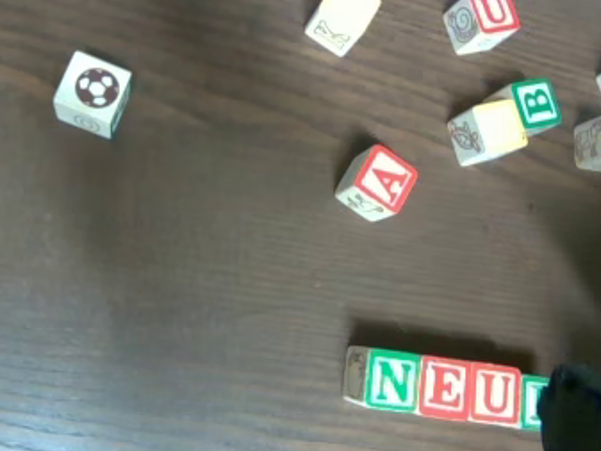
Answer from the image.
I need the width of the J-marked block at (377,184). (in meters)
0.036 m
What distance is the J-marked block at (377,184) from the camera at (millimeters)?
315 mm
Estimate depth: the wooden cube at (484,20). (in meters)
0.355 m
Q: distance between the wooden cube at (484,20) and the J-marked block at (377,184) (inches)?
5.2 in
